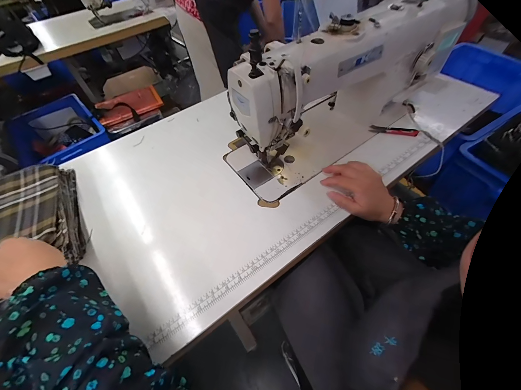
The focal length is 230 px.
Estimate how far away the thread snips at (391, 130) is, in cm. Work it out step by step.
Edges: (370, 128), (418, 133)
Real span ≈ 12.0 cm
Span in pixels = √((418 − 370)² + (133 − 128)²) = 48 px
Distance from the camera = focal length × real span ÷ span in pixels = 230 × 12.0 ÷ 48 = 57.5 cm
